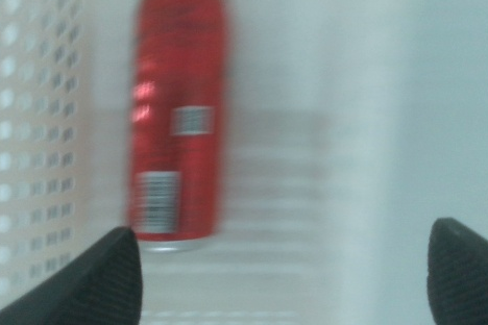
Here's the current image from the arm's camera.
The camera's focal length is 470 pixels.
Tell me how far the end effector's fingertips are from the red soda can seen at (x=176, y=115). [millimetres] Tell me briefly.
The separation between the fingertips and the red soda can seen at (x=176, y=115) measures 147 millimeters.

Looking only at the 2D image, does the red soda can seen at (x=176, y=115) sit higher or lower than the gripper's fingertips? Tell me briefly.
In the 2D image, the red soda can seen at (x=176, y=115) appears higher than the gripper's fingertips.

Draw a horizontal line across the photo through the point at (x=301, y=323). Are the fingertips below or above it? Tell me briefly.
The fingertips appear above the point at (x=301, y=323) in the photo.

